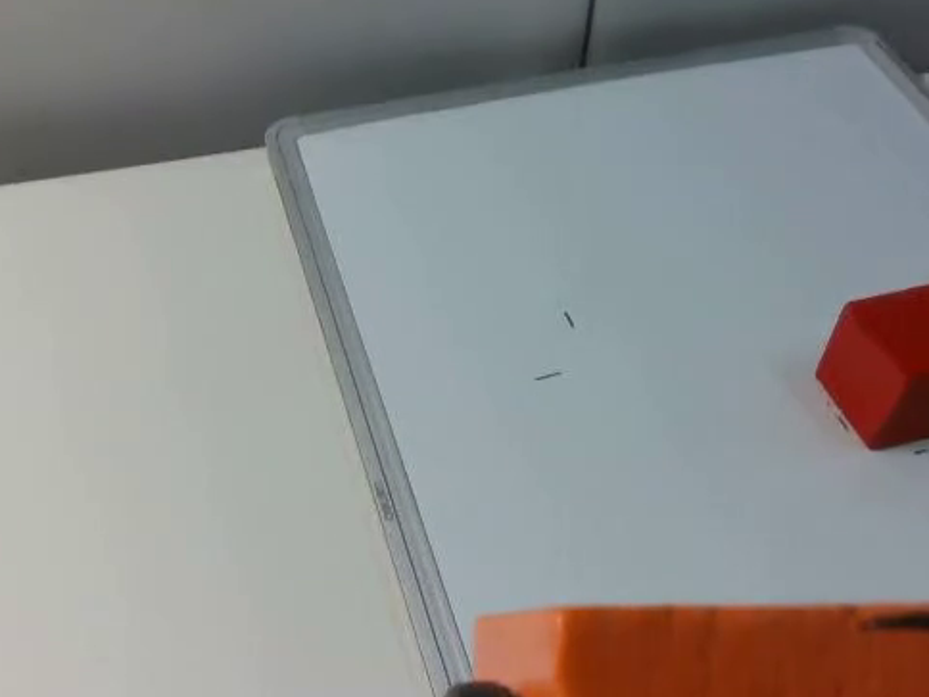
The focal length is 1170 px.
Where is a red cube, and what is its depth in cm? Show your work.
Location: (885, 365)
Opposite edges: (877, 294), (877, 448)
Size in the image = 448 - 294 = 154 px
Physical size: about 6.9 cm
Distance from the camera = focal length * physical size / size in the image = 1170 * 6.9 / 154 = 52.4 cm
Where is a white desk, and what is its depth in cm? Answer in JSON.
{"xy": [39, 509], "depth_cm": 54.2}
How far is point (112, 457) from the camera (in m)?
0.560
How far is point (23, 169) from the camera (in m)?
0.751
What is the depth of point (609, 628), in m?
0.105
